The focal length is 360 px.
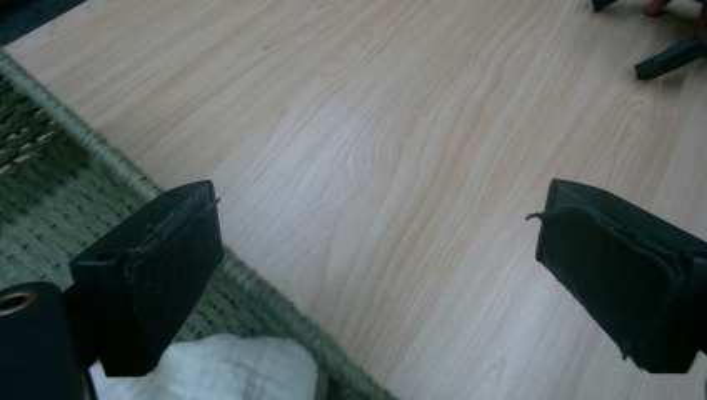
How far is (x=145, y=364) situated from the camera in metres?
0.063

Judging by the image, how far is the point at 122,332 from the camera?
0.061 meters

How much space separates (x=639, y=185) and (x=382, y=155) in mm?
197

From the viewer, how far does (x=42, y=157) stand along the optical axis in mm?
263

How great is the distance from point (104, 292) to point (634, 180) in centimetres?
33.7

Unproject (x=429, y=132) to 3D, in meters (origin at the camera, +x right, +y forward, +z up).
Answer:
(0.061, 0.291, 0.054)

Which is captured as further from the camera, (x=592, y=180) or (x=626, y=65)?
(x=626, y=65)

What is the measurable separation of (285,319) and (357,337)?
12.0cm

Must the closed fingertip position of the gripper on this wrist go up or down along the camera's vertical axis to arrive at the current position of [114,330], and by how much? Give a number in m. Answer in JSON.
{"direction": "down", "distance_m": 0.020}

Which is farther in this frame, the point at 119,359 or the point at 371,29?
the point at 371,29

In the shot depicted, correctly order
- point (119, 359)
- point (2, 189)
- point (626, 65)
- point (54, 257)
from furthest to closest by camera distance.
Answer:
point (626, 65)
point (2, 189)
point (54, 257)
point (119, 359)

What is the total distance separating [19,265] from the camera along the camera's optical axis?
0.227 meters

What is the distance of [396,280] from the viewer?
0.769 feet

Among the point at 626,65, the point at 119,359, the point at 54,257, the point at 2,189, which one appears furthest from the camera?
the point at 626,65

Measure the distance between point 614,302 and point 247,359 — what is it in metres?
0.174

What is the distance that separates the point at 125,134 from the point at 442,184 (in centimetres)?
24.8

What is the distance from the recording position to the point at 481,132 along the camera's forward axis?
292mm

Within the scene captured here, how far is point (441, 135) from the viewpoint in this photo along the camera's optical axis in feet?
0.949

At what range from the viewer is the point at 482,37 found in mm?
346

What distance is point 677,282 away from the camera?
58 mm

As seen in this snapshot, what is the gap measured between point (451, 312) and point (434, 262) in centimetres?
3.3

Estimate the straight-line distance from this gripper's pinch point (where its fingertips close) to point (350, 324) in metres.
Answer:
0.133

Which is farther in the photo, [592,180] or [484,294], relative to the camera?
[592,180]

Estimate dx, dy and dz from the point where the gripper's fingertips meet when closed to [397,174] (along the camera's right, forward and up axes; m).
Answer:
(0.023, 0.160, 0.021)

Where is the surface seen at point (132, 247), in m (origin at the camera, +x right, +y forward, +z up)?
(-0.038, 0.062, -0.008)

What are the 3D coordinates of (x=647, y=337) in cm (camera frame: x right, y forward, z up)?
(5.2, 6.3, -2.4)

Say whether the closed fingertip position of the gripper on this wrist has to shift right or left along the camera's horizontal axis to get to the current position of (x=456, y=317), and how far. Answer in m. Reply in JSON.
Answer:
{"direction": "right", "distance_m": 0.054}
